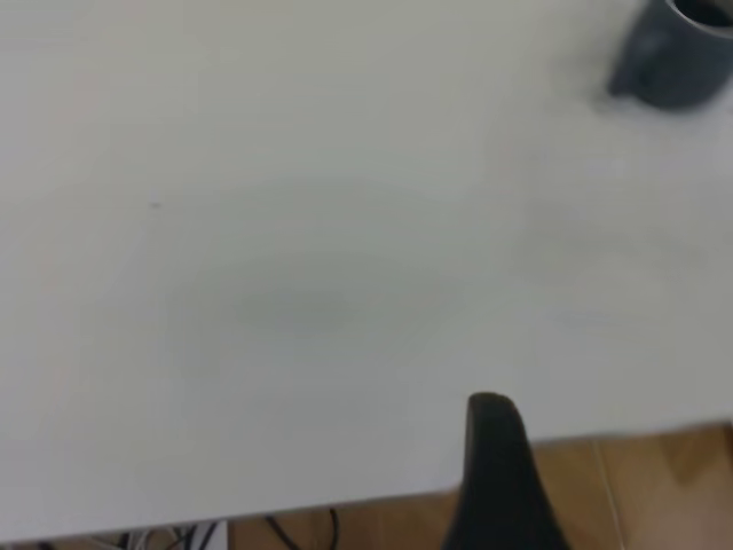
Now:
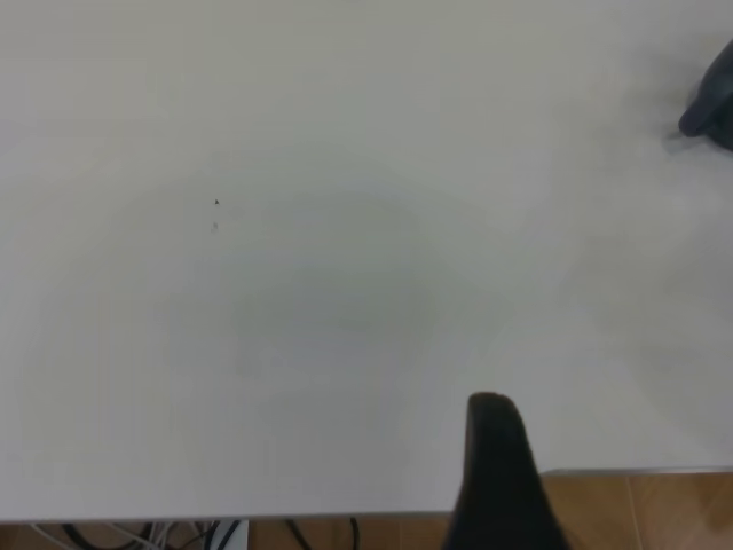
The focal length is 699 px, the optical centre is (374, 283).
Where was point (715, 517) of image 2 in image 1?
[682, 470]
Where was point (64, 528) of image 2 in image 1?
[40, 546]
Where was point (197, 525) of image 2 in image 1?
[175, 530]
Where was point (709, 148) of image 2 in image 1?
[635, 106]
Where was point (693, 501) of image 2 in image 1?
[660, 457]
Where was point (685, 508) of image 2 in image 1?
[653, 464]
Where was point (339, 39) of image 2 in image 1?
[263, 26]
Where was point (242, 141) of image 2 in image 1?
[172, 137]
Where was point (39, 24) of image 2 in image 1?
out of view
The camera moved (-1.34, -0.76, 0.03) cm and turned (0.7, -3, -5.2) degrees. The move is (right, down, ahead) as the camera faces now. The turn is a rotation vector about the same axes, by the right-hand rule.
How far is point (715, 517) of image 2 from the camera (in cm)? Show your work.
Same point in image 1: (682, 470)
Lens distortion: small
Without the rotation = (682, 470) rotated by (-0.7, 3, 5.2) degrees = (709, 514)
Parallax in x = 709 − 715 = -6 px, too small to triangulate
Estimated depth ≈ 152.7 cm
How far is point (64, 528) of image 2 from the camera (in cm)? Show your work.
Same point in image 1: (40, 546)
Lens distortion: small
Without the rotation = (40, 546) rotated by (-0.7, 3, 5.2) degrees = (60, 520)
Parallax in y = 520 − 528 = -8 px, too small to triangulate
Estimated depth ≈ 175.7 cm
